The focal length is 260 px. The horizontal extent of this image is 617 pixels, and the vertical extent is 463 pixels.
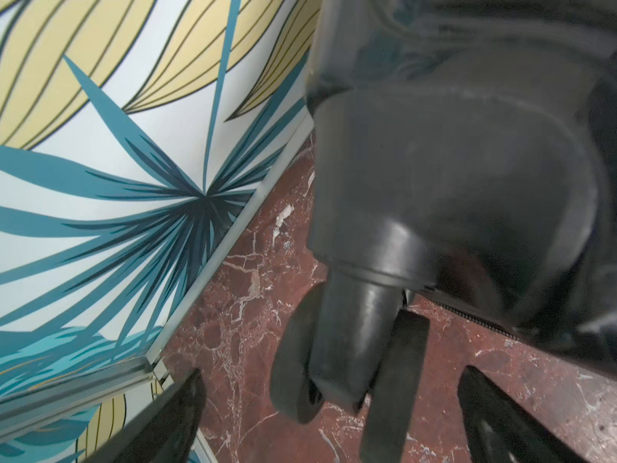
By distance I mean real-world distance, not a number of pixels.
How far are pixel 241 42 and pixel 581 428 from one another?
1.480 feet

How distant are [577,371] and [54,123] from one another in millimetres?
467

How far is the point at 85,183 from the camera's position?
0.256 metres

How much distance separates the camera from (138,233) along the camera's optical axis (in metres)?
0.323

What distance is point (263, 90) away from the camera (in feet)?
1.027

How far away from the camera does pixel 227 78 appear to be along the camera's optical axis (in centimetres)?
27.8

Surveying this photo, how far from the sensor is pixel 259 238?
0.368 meters

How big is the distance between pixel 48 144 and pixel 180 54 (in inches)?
4.89

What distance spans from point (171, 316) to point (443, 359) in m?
0.411

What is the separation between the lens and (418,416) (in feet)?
0.842

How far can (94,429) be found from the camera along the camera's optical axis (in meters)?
0.390

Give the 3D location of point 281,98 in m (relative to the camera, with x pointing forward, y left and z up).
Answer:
(0.335, 0.033, 0.159)

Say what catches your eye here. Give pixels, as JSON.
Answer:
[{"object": "wheel", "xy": [346, 352]}]

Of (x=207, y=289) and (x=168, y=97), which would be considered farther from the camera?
(x=207, y=289)

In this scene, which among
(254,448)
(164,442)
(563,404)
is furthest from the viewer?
(254,448)

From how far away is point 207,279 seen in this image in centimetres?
40.7

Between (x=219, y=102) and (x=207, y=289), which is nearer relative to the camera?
(x=219, y=102)

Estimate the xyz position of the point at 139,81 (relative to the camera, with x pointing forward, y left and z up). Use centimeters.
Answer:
(23.4, 14.3, 12.0)
